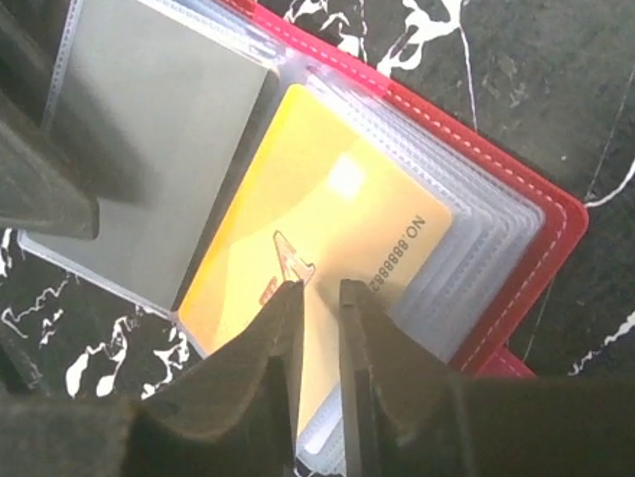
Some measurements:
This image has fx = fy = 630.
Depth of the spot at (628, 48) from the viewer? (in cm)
approx. 12.6 cm
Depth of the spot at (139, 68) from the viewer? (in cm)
approx. 16.2 cm
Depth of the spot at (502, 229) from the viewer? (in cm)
approx. 13.8 cm
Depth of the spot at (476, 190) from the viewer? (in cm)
approx. 14.3 cm
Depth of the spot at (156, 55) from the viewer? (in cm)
approx. 16.0 cm
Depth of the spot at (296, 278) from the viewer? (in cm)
approx. 16.4 cm
